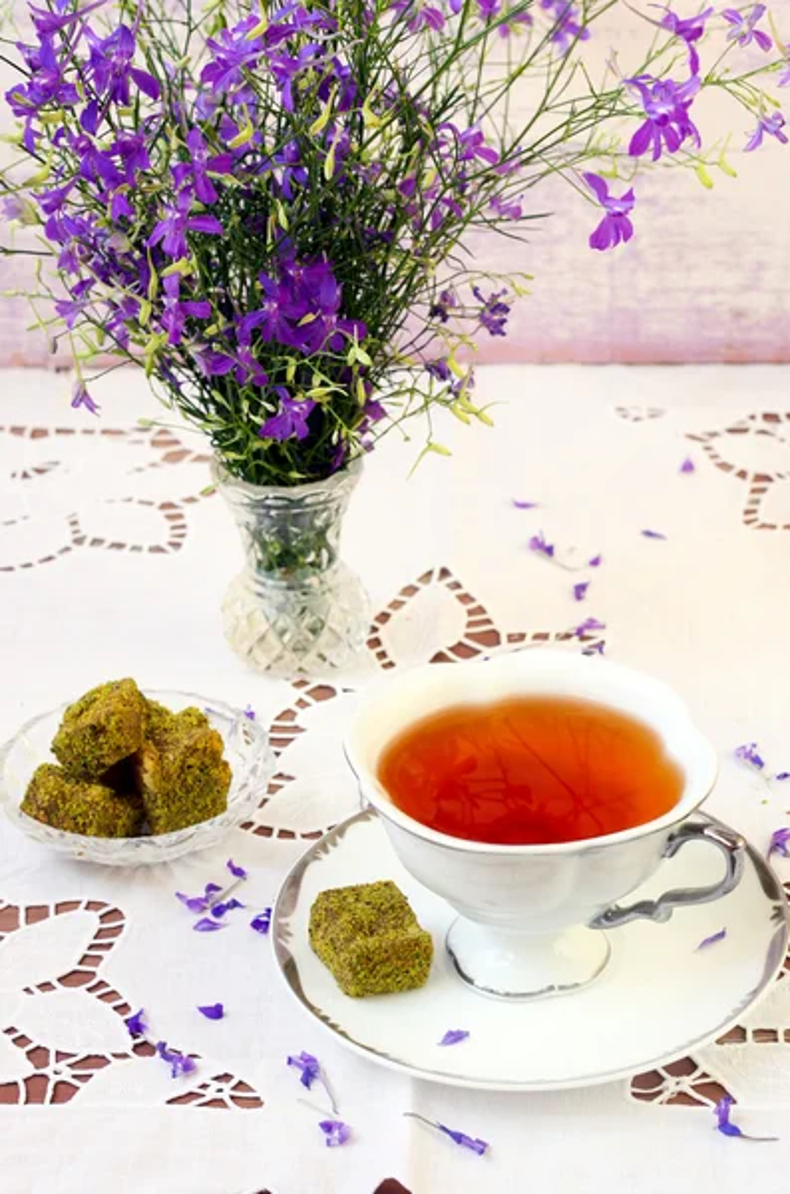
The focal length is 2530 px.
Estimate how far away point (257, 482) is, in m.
0.845
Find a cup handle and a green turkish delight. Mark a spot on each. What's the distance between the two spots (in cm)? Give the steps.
Cup handle: pixel (683, 894), depth ≈ 69.2 cm
Green turkish delight: pixel (371, 940), depth ≈ 68.2 cm
Gap in the image plane ≈ 8.6 cm
Depth gap = 69.2 - 68.2 = 1.0 cm
Distance = √(gap in the image plane² + depth gap²) = √(8.6² + 1.0²) = 8.7 cm
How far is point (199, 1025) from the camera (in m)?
0.699
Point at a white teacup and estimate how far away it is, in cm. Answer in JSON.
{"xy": [542, 884], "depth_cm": 66.3}
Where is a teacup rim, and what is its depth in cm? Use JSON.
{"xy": [530, 848], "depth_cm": 65.0}
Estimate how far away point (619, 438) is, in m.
1.081
